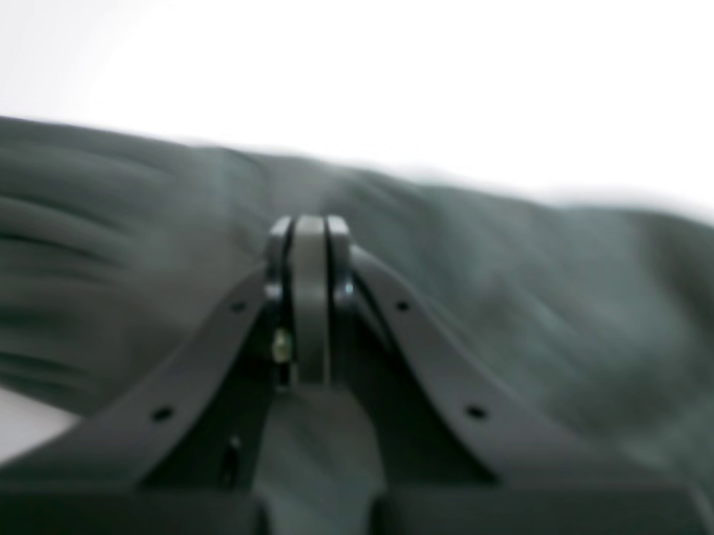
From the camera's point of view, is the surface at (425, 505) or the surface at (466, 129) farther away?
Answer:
the surface at (466, 129)
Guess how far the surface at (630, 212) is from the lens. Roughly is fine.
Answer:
0.22 metres
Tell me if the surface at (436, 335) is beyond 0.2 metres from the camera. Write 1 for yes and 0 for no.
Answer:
0
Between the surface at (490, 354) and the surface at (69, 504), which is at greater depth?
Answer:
the surface at (490, 354)
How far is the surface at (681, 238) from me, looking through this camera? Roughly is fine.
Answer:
0.21 metres
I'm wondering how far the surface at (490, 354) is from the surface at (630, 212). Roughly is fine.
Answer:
0.11 metres
